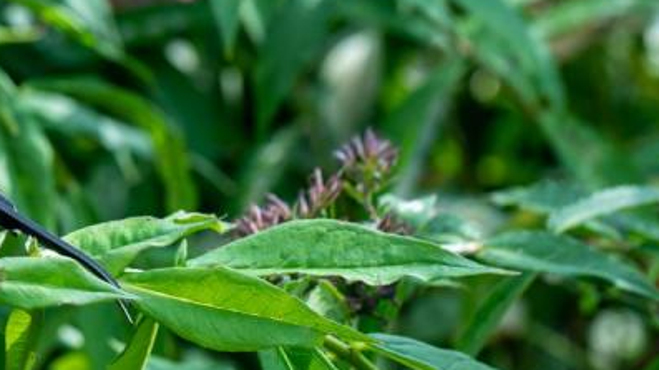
How long is the green leaf at (341, 253) in actual size? Give it in cm.
Approx. 9.1 cm
depth of the green leaf at (341, 253)
Give it in cm.
Approx. 72.4 cm
